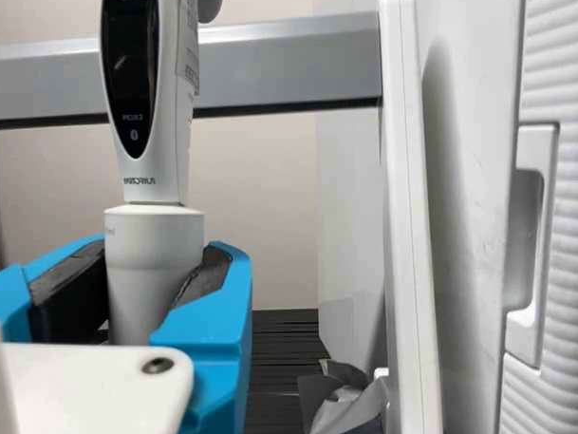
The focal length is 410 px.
<question>The surface at (314,62) vs the pipette at pixel (143,101), which is nearer the lens?
[A] the surface at (314,62) [B] the pipette at pixel (143,101)</question>
<answer>[B]</answer>
<question>Can you tell how far the surface at (402,143) is from the camera?
[A] 37.0 cm [B] 21.9 cm [C] 13.0 cm</question>
<answer>[B]</answer>
<question>Camera-to-surface at (129,309) range?
[A] 11.0 cm [B] 6.2 cm [C] 19.6 cm</question>
<answer>[A]</answer>
<question>From the camera, how far is the surface at (270,80)?
[A] 5.3 cm [B] 11.1 cm [C] 2.5 cm [D] 23.4 cm</question>
<answer>[D]</answer>
<question>The surface at (386,141) and the surface at (55,161): which one is nearer to the camera?
[A] the surface at (386,141) [B] the surface at (55,161)</question>
<answer>[A]</answer>
<question>Compute the depth of the surface at (195,178) in camera coordinates.
[A] 43.8 cm [B] 93.7 cm</question>
<answer>[B]</answer>
